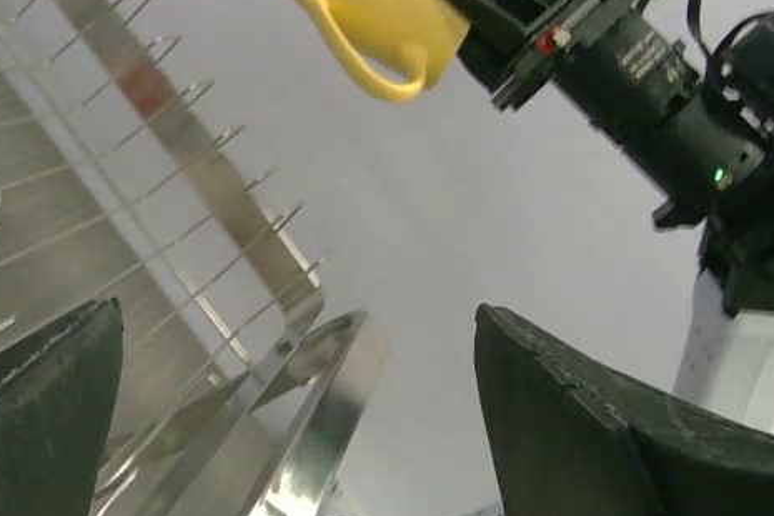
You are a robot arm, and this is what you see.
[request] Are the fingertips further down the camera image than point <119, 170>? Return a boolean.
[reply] True
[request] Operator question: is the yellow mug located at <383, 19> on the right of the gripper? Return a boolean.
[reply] True
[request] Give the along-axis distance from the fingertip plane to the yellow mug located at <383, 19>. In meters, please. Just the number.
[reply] 0.26
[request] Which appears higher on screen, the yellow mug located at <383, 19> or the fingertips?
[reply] The yellow mug located at <383, 19>
